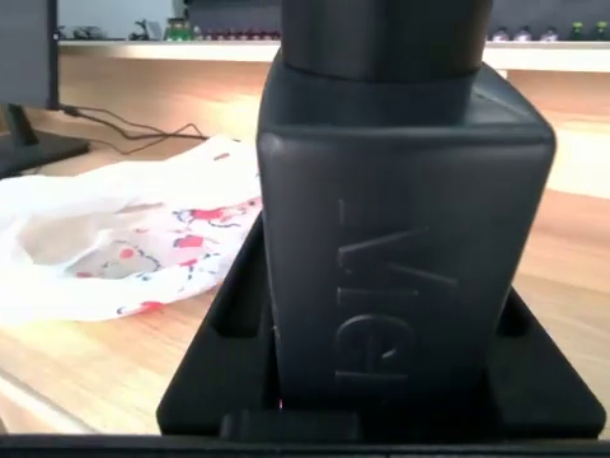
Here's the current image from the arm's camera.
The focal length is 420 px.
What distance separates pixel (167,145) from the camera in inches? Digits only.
28.2
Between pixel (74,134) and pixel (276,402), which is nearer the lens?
pixel (276,402)
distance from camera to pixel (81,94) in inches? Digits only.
36.4
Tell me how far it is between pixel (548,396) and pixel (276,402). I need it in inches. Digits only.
1.9
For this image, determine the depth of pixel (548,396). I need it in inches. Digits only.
2.7
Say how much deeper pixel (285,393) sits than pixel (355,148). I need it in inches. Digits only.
1.0
